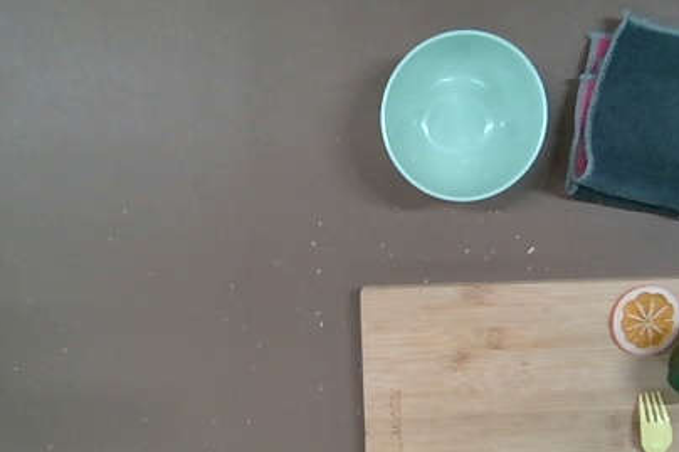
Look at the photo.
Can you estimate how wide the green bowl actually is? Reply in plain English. About 5 inches across.
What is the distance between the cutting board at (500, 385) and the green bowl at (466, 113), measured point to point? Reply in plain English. Best guess: 9 inches.
